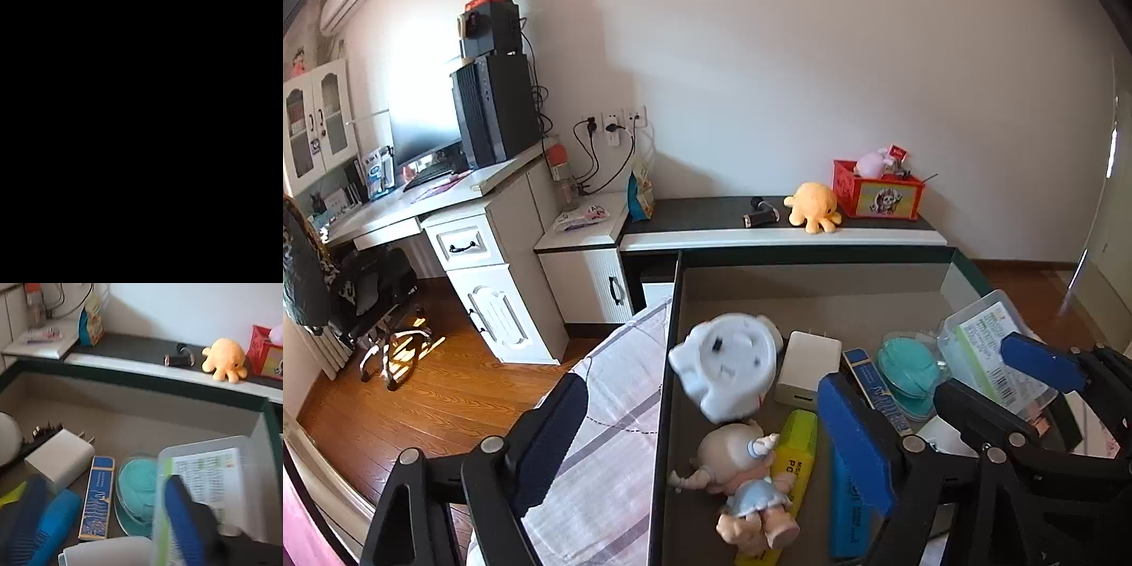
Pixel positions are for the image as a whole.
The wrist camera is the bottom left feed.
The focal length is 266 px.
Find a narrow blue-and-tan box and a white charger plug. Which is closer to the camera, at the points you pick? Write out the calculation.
Narrow blue-and-tan box: pixel (98, 498), depth ≈ 19.1 cm
White charger plug: pixel (61, 455), depth ≈ 21.6 cm
Depths: 19.1 < 21.6
Answer: narrow blue-and-tan box
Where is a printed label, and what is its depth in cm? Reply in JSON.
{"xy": [207, 477], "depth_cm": 13.4}
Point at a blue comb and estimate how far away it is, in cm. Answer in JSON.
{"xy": [44, 546], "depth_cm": 16.1}
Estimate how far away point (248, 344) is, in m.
1.11
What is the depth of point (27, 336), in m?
1.16
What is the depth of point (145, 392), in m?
0.27
